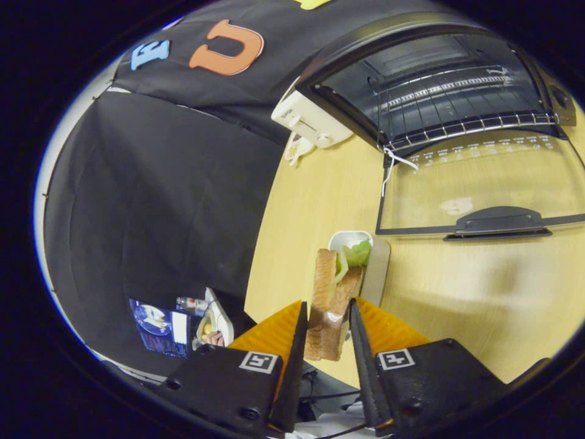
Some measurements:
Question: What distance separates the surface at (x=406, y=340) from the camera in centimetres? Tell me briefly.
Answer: Close to 7.0 centimeters.

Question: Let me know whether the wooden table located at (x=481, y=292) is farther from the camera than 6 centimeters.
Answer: yes

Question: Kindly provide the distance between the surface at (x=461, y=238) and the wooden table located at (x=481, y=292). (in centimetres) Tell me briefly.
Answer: Close to 6.7 centimeters.

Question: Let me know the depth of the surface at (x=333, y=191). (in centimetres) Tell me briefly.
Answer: 36.5 centimeters from the camera.

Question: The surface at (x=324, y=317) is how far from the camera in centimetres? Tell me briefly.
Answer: Somewhere near 11.5 centimeters.

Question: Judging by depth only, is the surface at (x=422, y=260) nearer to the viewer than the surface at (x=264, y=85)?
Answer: yes

